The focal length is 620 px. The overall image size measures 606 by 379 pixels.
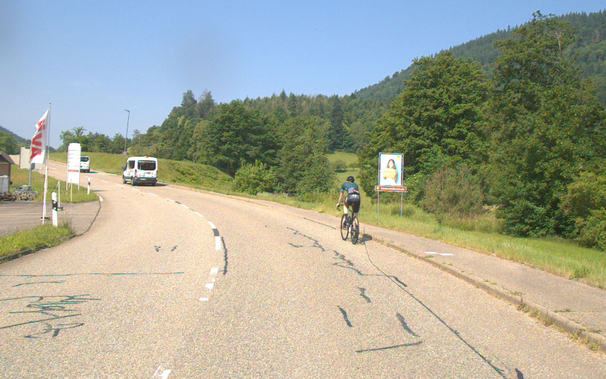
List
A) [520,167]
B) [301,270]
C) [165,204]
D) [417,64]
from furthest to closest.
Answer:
1. [417,64]
2. [520,167]
3. [165,204]
4. [301,270]

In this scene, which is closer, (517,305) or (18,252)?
(517,305)

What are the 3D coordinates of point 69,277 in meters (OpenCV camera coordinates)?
(-3.86, 1.39, 10.22)

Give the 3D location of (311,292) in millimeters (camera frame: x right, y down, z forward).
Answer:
(116, 1397, 8752)

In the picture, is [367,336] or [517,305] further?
[517,305]

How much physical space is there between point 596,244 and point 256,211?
73.5 ft

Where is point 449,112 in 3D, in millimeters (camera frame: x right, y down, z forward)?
(17651, -8784, 73952)

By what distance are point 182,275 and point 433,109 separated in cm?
6953

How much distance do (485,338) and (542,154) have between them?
42.8 m

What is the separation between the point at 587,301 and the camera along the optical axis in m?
7.74

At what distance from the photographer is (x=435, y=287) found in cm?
934

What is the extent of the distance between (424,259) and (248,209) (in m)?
19.0

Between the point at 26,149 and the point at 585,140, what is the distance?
1757 inches

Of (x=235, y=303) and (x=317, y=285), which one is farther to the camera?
(x=317, y=285)

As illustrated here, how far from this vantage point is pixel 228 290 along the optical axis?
29.5ft

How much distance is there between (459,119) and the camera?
74.8 meters

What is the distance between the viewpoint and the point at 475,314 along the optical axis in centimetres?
748

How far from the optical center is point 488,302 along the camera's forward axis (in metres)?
8.21

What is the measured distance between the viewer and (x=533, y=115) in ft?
158

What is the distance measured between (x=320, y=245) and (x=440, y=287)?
6.17 meters

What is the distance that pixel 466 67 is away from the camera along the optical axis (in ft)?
245

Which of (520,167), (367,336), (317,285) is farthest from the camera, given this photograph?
(520,167)

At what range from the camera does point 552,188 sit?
45.3 metres
